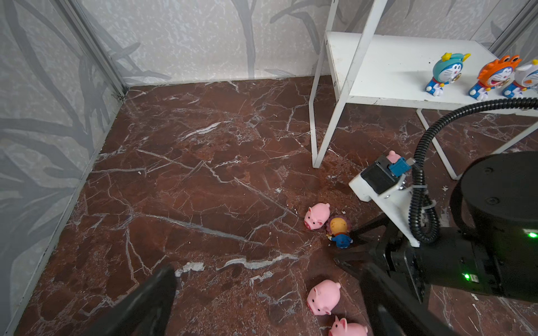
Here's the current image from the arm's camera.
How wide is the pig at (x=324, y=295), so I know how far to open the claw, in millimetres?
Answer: 38
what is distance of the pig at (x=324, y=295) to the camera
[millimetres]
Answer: 250
